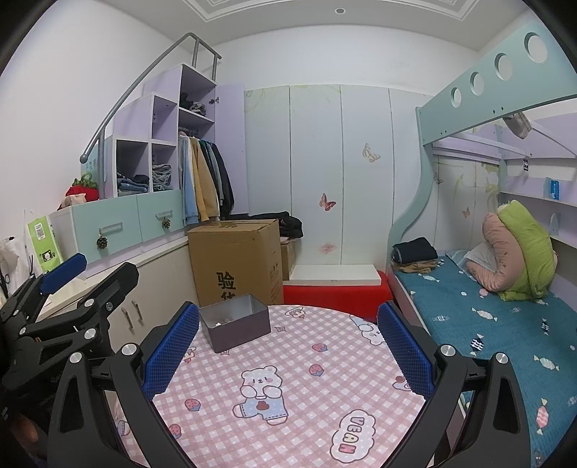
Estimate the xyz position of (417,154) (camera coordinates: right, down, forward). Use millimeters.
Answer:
(996, -674, 1440)

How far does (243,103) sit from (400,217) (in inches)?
60.16

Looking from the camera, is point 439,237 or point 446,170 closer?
point 446,170

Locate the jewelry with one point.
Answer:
(217, 324)

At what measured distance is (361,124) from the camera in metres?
1.469

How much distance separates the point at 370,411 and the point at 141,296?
953 mm

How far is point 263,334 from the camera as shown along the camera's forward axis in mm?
476

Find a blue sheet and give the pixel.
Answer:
(505,324)

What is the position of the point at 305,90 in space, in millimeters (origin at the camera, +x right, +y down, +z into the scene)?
(124, -1195, 1472)

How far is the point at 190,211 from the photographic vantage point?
122.9cm

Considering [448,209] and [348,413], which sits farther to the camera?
[448,209]

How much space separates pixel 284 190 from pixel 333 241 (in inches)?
21.77

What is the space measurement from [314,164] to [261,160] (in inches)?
16.30

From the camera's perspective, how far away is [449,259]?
151.5 centimetres

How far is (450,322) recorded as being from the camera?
0.802 metres

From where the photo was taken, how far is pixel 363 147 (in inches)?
59.63

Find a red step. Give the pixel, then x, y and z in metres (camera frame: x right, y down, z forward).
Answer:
(335,293), at (0.309, 0.351, 1.437)

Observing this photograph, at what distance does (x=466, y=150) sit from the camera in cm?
128.4

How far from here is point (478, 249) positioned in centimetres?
116.1
